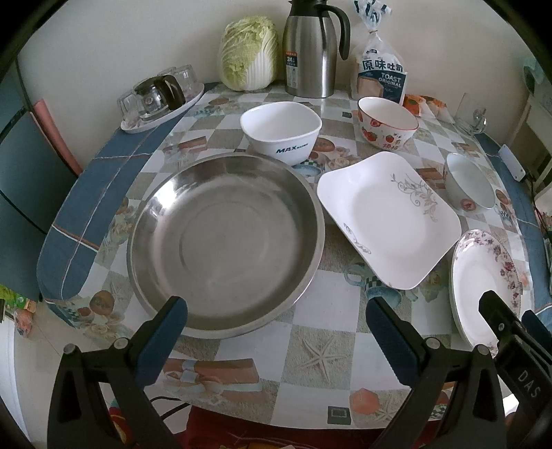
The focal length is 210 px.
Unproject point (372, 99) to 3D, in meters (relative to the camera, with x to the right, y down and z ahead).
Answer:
(0.182, -0.258, 0.303)

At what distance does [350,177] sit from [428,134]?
1.001ft

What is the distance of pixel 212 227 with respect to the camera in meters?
0.259

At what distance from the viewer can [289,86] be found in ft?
1.379

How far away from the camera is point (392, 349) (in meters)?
0.073

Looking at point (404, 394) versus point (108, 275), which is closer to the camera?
point (404, 394)

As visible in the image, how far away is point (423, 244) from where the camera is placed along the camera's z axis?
0.722 feet

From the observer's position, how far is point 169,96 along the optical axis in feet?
1.280

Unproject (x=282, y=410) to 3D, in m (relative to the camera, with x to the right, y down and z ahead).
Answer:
(0.007, 0.166, 0.154)

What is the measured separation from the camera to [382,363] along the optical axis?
16.9 cm

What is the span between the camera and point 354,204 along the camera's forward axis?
25.5 cm

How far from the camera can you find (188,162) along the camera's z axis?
1.072 ft

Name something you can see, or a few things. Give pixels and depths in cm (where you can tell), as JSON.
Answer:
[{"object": "strawberry bowl", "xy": [386, 123]}, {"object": "round floral plate", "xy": [483, 279]}, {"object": "large steel basin", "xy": [224, 238], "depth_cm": 25.0}, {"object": "steel thermos", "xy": [310, 48]}, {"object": "toast bag", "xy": [381, 74], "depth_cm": 32.3}, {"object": "square white plate", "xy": [390, 217], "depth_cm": 24.5}]

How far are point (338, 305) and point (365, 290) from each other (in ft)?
0.116

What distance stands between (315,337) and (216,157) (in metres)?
0.257

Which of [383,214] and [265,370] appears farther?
[383,214]

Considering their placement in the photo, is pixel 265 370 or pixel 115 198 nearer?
pixel 265 370

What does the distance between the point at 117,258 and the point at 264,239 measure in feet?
0.727
